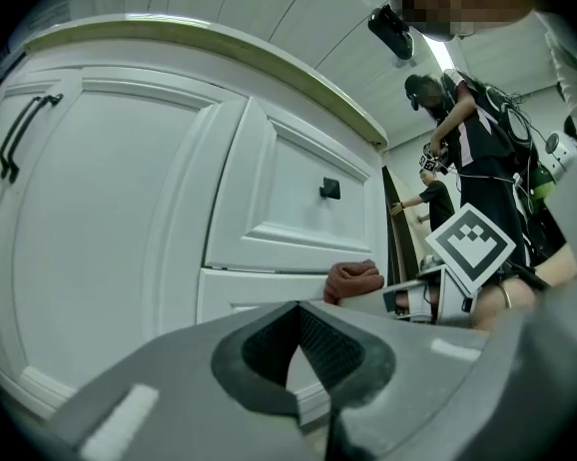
1. Looking at this photo, what's the depth of the point at x=291, y=280?
[A] 6 in [B] 4 in
[A]
2. Need to know if the point at x=240, y=128 is further from the camera than the point at x=411, y=186.
[A] No [B] Yes
[A]
3. Need depth of the cloth at x=353, y=281 from the camera.
[A] 6 in [B] 11 in
[A]
